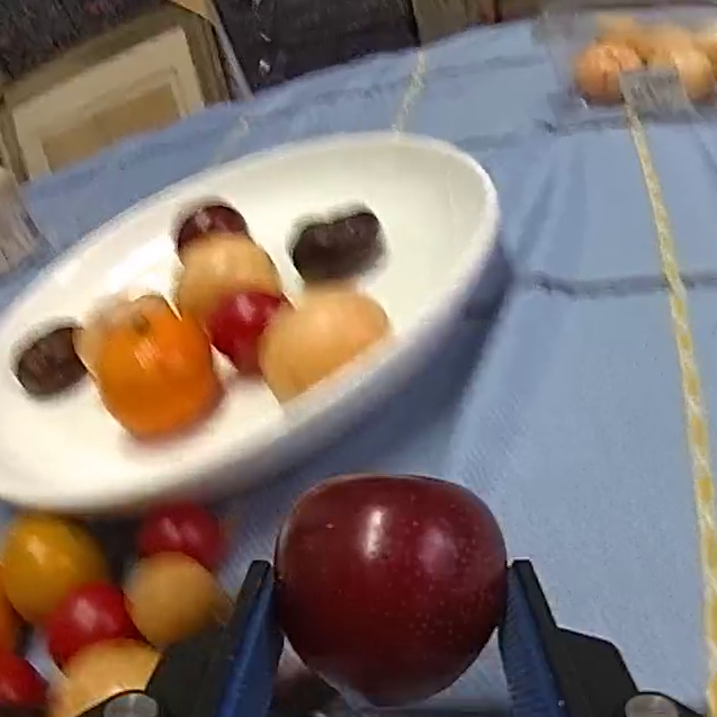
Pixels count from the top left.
(1) Find the depth of the dark red apple. Give it in centimetres. Reply in plain English.
Solution: The camera is separated from the dark red apple by 9.9 centimetres.
(2) Find the depth of the plate. Give it in centimetres. Reply in plain English.
Solution: The camera is separated from the plate by 32.5 centimetres.
(3) How wide is the dark red apple, so I know how far to open the claw (centimetres)? Reply in plain English.
Solution: For the dark red apple, the width is 3.5 centimetres.
(4) Distance from the dark red apple at (394,588) to the plate at (400,177) (centimetres)? Reply in plain English.
Solution: The real-world distance between the plate and the dark red apple is approximately 26.6 centimetres.
